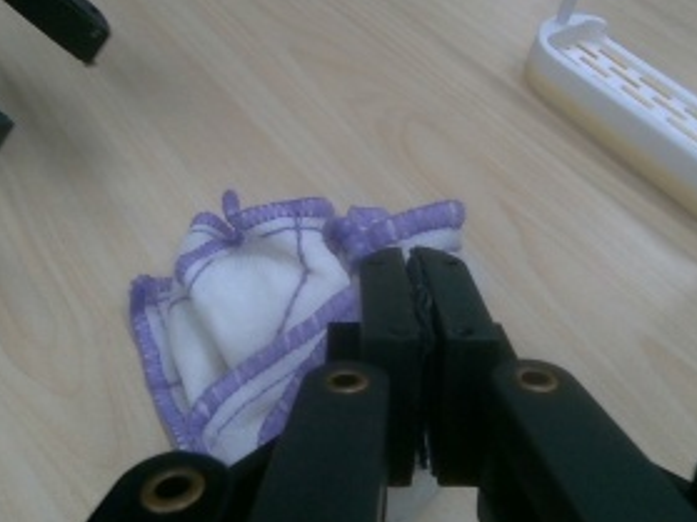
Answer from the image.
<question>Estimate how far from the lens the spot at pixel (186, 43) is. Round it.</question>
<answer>About 12 inches</answer>
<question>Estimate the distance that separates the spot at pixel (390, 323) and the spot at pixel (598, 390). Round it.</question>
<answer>About 6 inches</answer>
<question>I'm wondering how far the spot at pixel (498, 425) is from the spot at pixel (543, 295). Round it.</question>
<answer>About 7 inches</answer>
